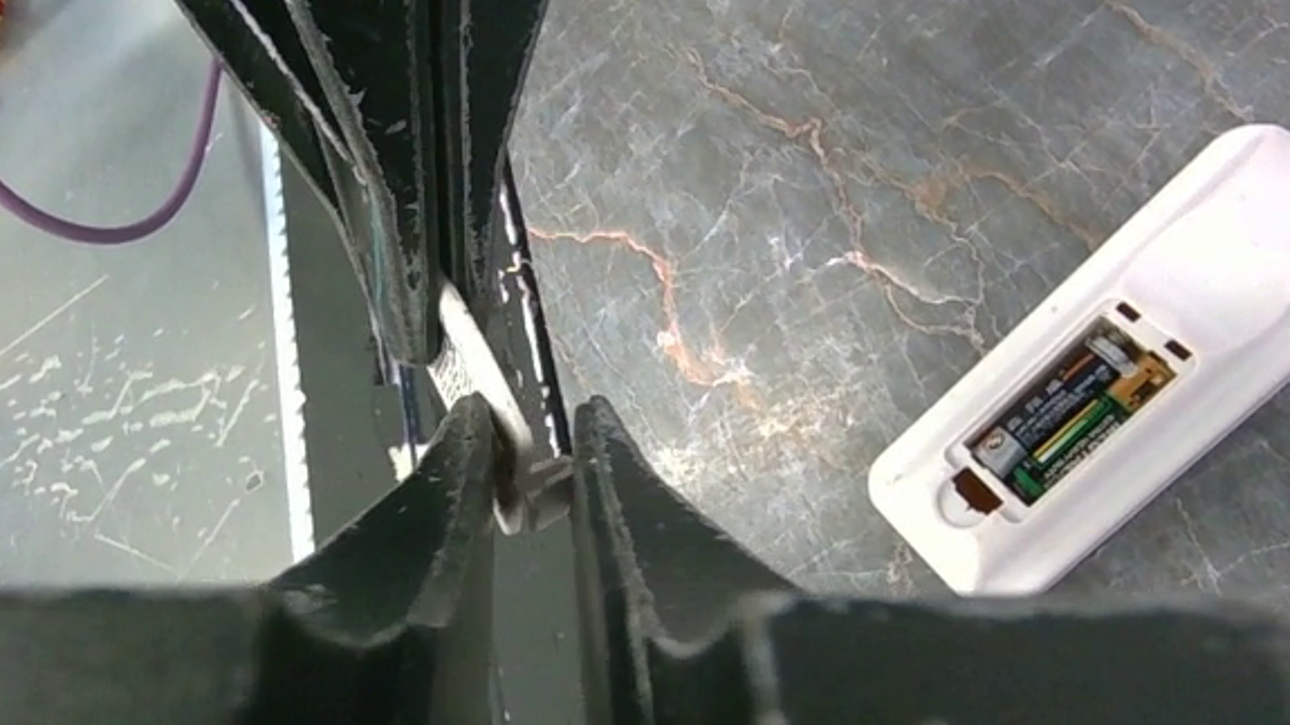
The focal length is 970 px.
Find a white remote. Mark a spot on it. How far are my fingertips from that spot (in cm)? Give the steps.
Where the fingertips would meet: at (536, 413), depth ≈ 15.0 cm
White remote: at (1275, 243), depth ≈ 21.7 cm
Ahead = object depth - fingertip depth = 21.7 - 15.0 = 6.7 cm
Right of the fingertips ≈ 16.6 cm
Down from the fingertips ≈ -3.0 cm
Straight-line distance = √(ahead² + right² + down²) = √(6.7² + 16.6² + (-3.0)²) = 18.2 cm
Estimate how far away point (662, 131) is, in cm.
34.4
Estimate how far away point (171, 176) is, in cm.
50.4
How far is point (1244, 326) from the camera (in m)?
0.216
